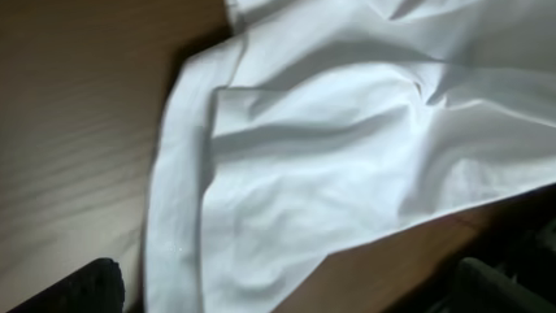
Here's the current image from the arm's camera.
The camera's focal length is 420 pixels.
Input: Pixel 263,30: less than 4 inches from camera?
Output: no
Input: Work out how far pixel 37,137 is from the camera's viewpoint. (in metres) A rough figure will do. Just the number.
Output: 0.21
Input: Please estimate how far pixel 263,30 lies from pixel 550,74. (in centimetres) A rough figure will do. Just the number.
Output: 19
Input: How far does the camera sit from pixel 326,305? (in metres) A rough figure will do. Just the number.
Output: 0.35
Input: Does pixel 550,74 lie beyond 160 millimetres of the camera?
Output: yes
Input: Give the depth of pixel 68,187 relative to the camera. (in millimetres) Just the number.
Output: 224
